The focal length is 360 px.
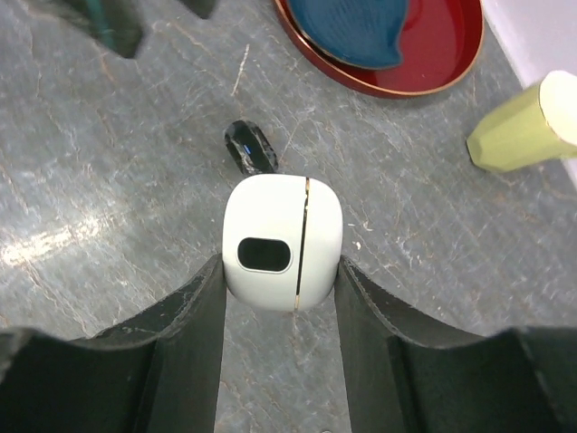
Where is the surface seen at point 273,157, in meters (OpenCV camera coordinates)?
(-0.015, -0.059, 0.351)

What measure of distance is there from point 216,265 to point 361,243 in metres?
0.274

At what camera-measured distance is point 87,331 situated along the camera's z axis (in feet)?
0.969

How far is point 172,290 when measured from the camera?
0.321 metres

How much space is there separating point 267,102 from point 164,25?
136mm

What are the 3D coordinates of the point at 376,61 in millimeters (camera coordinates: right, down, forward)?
(100, -178, 404)

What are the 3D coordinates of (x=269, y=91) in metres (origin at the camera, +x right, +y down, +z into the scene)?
(-0.021, -0.138, 0.393)

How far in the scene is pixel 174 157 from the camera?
348 mm

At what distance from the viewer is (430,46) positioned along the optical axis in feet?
1.554

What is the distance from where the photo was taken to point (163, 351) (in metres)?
0.066

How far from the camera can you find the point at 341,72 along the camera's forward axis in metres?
0.391

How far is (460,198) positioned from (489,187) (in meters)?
0.051

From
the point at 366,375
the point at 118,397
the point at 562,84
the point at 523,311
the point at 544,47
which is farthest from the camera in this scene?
the point at 544,47

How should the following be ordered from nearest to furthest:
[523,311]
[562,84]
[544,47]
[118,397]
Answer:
[118,397] → [562,84] → [523,311] → [544,47]

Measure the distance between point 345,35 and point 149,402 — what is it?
448 millimetres

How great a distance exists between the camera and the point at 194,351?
87 mm

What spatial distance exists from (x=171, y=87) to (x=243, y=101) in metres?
0.074

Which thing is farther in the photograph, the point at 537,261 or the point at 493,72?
the point at 493,72

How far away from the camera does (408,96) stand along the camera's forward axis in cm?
42.0

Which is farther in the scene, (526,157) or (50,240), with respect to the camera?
(526,157)

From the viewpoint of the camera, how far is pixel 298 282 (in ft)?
0.426

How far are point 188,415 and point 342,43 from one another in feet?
1.401

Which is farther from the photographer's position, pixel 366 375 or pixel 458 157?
pixel 458 157
